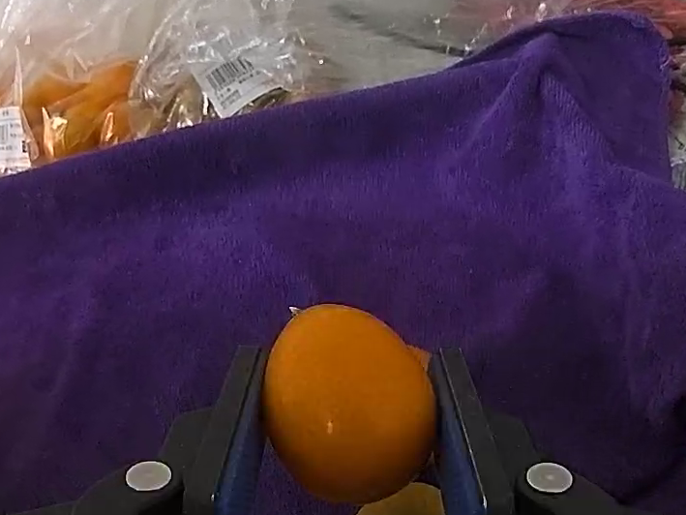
Is the left half of the image free of the part of the purple towel at [495, 206]?
=> yes
If the goal is to get the purple towel at [495, 206] nearer the photo's vertical midline, should I tap its right or left side?
=> right
